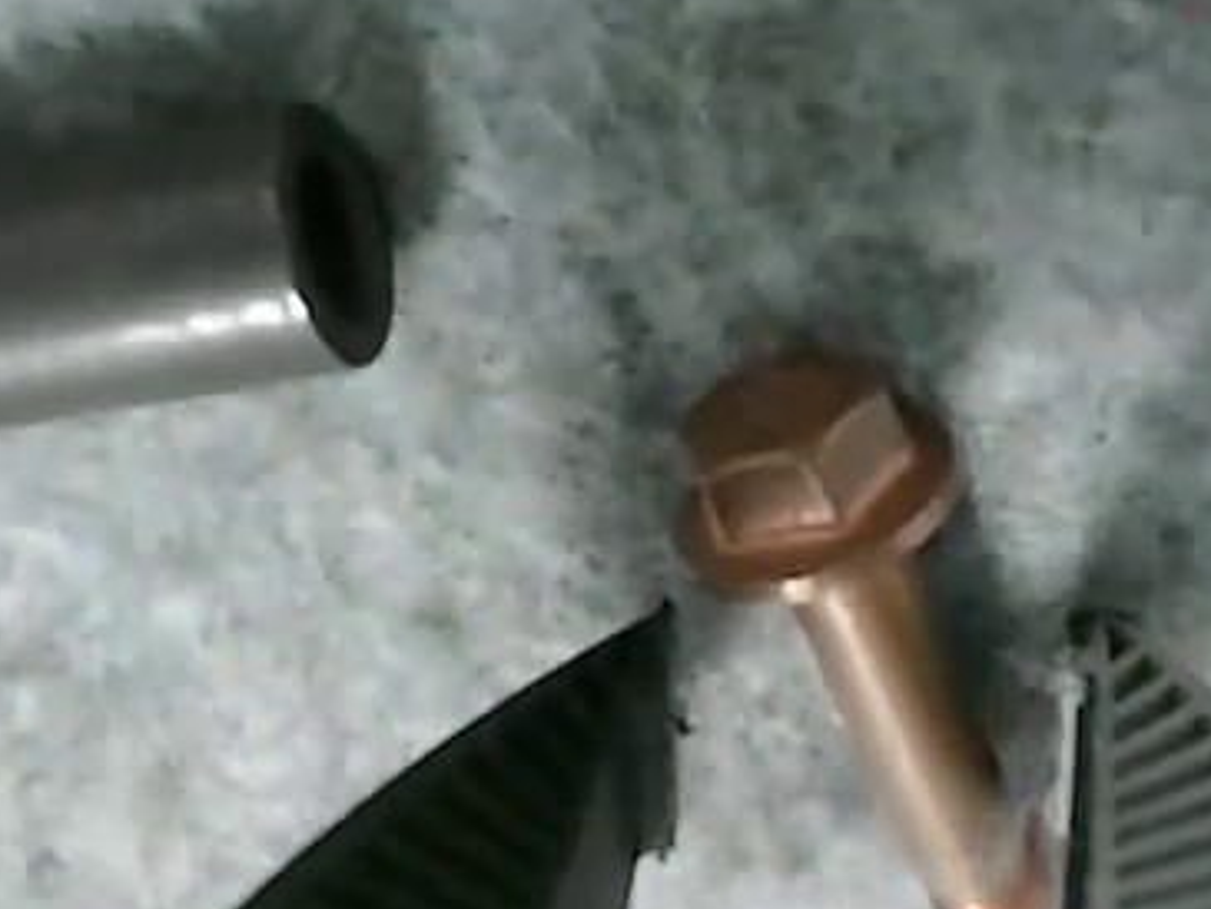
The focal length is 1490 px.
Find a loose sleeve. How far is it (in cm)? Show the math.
Position in the image: (91, 263)
Edge pixels: (75, 140), (120, 404)
Apparent size = sqrt((120 - 75)^2 + (404 - 140)^2) = 268 px
Real size: about 2.1 cm
Distance = focal length * real size / apparent size = 1490 * 2.1 / 268 = 11.7 cm
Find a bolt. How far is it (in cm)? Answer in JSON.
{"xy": [817, 486], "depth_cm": 11.3}
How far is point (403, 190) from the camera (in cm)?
12.0
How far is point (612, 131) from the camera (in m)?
0.117
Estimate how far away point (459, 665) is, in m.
0.139
